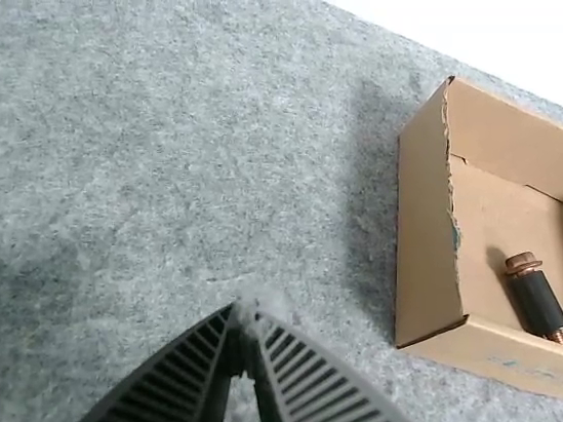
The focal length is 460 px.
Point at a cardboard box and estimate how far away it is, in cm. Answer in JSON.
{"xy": [498, 184], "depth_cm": 31.4}
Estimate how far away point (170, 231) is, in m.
0.214
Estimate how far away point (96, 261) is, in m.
0.196
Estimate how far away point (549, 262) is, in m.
0.297
